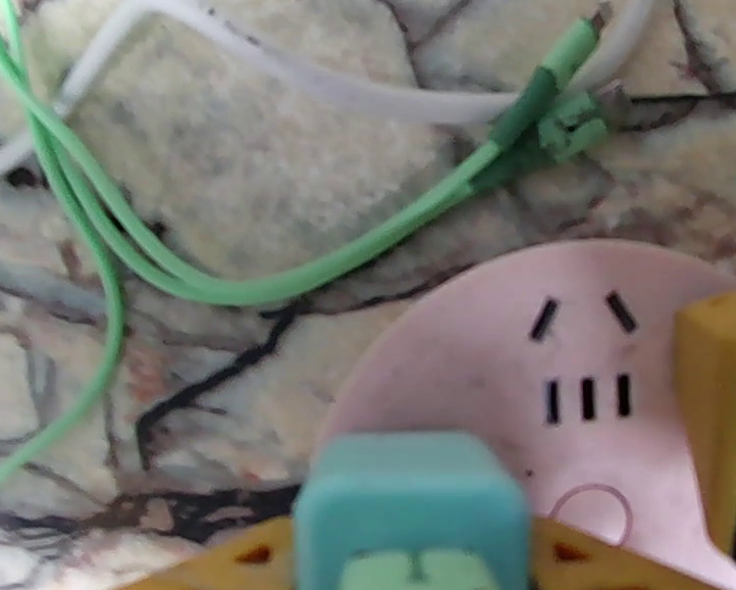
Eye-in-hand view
> How far does the spot at (x=614, y=569) lie from the point of view of this shot (centimeters)?
I'd estimate 7.4 centimeters.
> Compute the depth of the spot at (x=52, y=275) in camera coordinates. [centimeters]
Roughly 16.3 centimeters.
> At what distance from the camera does the spot at (x=199, y=404) appear (centimeters)?
That's 15.4 centimeters.
> Depth to the spot at (x=125, y=40), please. [centimeters]
About 16.3 centimeters.
> What's the distance from my viewpoint to the spot at (x=223, y=103) (centimeters)?
About 15.7 centimeters from the camera.
> Any idea how far the spot at (x=71, y=5) is from the spot at (x=125, y=40) (centimeters)?
The distance is about 2.6 centimeters.
